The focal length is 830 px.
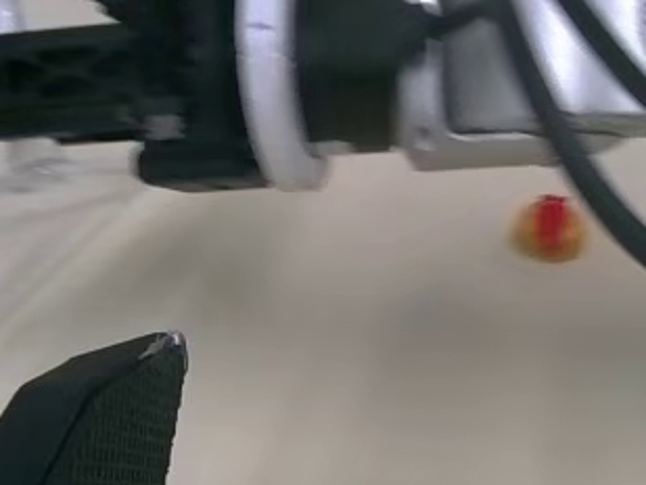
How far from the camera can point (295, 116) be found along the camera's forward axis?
0.694 feet

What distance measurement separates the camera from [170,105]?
0.219m

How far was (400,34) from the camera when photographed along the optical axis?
8.00 inches

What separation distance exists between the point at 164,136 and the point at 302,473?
0.110 m

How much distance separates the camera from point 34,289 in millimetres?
337

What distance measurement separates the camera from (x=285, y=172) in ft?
0.724

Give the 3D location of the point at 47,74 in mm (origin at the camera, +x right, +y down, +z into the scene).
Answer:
(-72, -44, 226)

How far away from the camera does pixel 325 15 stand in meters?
0.206

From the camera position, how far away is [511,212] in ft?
1.129

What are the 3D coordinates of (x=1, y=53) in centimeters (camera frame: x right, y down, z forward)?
(-8.5, -5.0, 22.9)

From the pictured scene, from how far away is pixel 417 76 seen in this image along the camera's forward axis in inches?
8.06

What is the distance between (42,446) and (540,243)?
27.9 cm

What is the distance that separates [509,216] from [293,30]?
0.549 feet

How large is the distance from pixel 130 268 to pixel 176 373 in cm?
25.1

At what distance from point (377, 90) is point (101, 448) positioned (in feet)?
0.479

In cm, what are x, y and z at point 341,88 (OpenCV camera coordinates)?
(0.5, -3.8, 20.8)

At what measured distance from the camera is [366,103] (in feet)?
0.687
